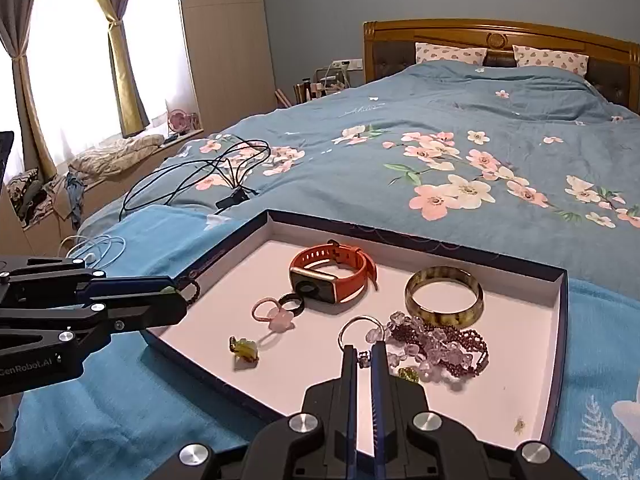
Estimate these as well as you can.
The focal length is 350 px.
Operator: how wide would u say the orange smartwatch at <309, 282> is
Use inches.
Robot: Somewhere near 2.7 in.
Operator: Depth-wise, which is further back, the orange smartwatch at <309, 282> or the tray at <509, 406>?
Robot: The orange smartwatch, I'd say.
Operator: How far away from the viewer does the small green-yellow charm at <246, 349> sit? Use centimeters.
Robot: About 23.3 cm.
